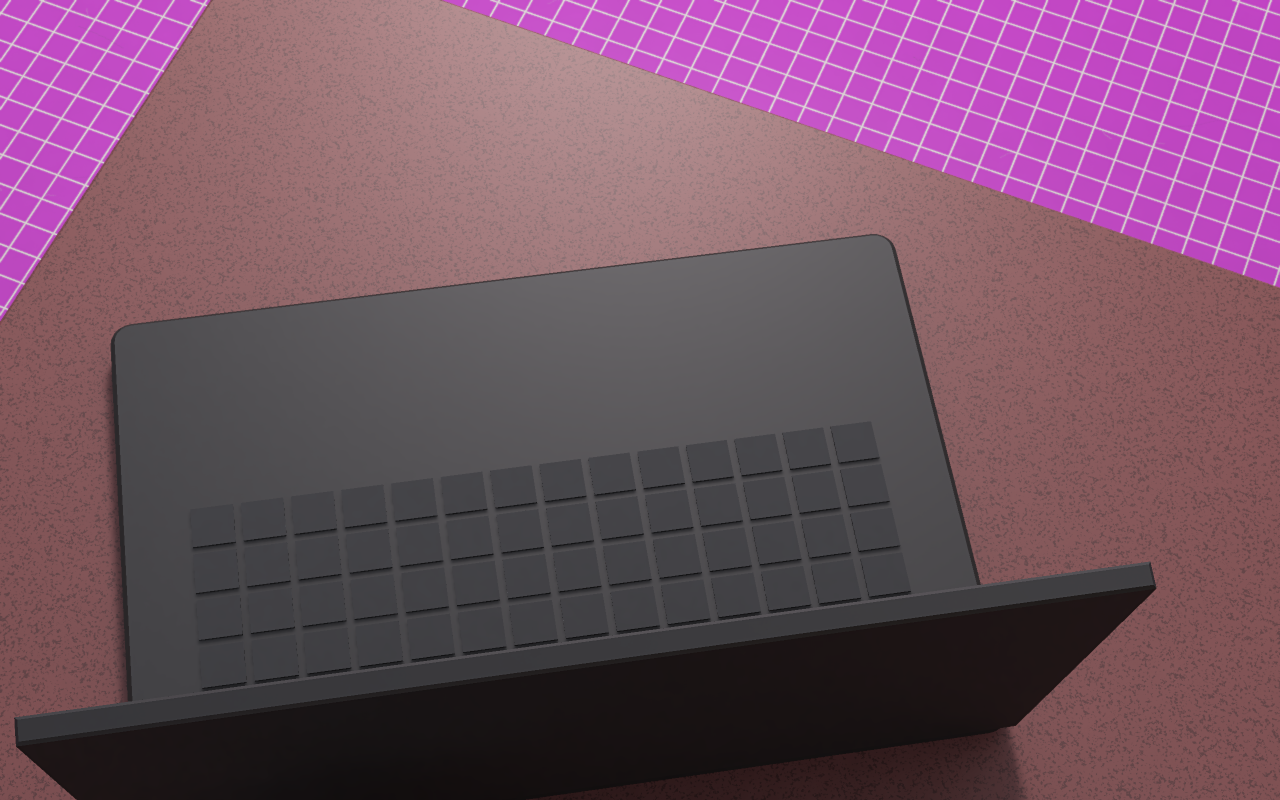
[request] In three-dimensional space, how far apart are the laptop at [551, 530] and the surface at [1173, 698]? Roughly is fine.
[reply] 24 centimetres
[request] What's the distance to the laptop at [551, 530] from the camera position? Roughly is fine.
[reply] 84 centimetres
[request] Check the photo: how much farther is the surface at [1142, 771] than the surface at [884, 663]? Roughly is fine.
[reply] 14 centimetres
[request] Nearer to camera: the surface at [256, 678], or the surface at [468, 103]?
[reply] The surface at [256, 678]
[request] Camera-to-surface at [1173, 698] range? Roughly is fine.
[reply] 83 centimetres
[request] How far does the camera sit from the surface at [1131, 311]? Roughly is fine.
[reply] 91 centimetres
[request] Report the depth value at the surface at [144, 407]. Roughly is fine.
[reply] 87 centimetres
